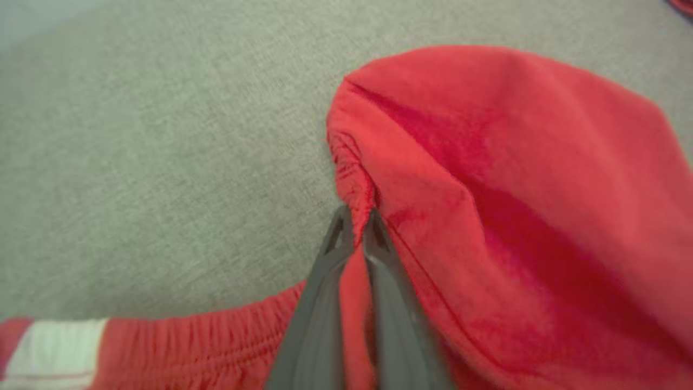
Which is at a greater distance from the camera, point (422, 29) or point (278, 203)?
Point (422, 29).
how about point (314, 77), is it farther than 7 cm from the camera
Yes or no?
Yes.
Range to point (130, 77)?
10.2 cm.
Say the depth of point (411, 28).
12.1 cm.
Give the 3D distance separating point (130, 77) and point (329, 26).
8.6 cm.
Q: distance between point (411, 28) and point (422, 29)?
0.5 cm.
